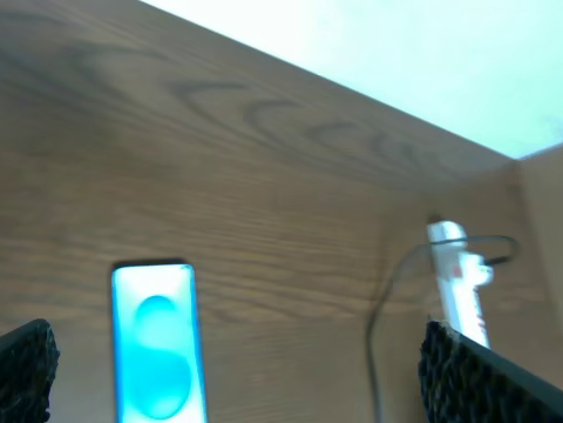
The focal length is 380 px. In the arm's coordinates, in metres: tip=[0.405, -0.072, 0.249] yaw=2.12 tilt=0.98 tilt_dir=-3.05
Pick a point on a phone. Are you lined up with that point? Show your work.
Phone: at (161, 394)
Spot straight below the gripper: (63, 356)
Gap right in the image: about 0.079 m
Gap up in the image: about -0.027 m
Image right, in the arm's axes = (cos(yaw), sin(yaw)) = (cos(2.12), sin(2.12)) = (-0.522, 0.853)
Image up, in the arm's axes = (-sin(yaw), cos(yaw)) = (-0.853, -0.522)
Move = gap right * image right + gap up * image up = 0.079 * (-0.522, 0.853) + (-0.027) * (-0.853, -0.522) = (-0.018, 0.081) m
New position = tip + move = (0.405, -0.072) + (-0.018, 0.081) = (0.387, 0.009) m
Length of the move = sqrt((-0.018)^2 + 0.081^2) = 0.083 m
Lined up (within 0.02 m)? 0.083 >= 0.02, so no
